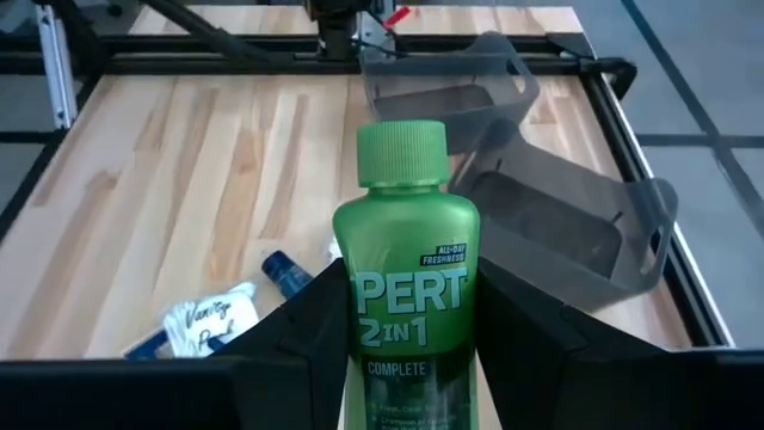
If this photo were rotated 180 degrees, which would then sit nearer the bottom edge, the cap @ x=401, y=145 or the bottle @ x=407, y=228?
the cap
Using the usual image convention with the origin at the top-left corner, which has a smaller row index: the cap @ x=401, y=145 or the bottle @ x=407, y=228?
the cap
